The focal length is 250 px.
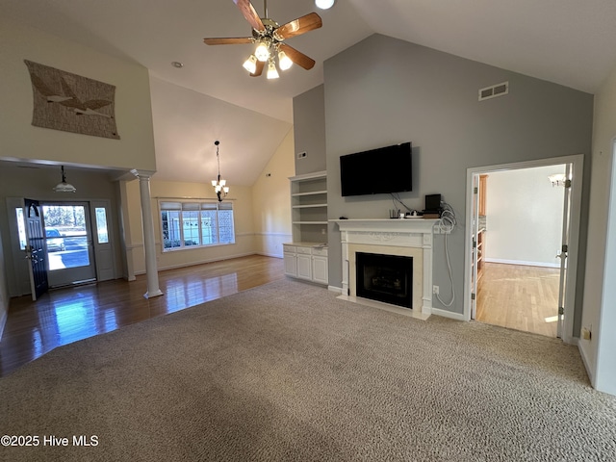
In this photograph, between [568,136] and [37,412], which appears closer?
[37,412]

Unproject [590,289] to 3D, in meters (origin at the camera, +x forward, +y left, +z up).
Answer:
(2.42, -2.73, -0.56)

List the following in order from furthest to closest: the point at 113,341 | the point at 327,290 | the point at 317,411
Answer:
the point at 327,290 > the point at 113,341 > the point at 317,411

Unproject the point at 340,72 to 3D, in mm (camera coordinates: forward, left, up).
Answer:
(4422, -569, 2796)

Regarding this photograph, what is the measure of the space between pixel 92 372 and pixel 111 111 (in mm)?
3899

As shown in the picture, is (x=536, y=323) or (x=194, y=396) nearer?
(x=194, y=396)

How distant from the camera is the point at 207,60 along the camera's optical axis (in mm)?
4281

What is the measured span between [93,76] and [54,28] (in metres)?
0.62

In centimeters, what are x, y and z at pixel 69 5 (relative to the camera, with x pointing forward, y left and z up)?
(309, 294, 279)

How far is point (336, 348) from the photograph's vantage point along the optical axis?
9.31ft

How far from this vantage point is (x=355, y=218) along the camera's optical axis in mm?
4445

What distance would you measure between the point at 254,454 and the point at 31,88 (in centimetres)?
512

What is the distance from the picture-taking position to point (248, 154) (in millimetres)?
8125

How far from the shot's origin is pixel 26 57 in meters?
3.35

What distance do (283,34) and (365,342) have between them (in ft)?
11.1

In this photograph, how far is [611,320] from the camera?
203 centimetres

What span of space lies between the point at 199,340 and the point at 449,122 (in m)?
4.32

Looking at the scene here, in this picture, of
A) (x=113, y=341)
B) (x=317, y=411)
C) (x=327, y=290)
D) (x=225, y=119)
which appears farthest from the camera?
(x=225, y=119)

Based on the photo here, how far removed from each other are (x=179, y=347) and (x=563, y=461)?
133 inches

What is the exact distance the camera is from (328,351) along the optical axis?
110 inches

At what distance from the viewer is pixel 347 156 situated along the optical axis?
4.34m

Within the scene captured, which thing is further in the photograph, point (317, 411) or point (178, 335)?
point (178, 335)

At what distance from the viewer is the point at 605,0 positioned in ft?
4.85
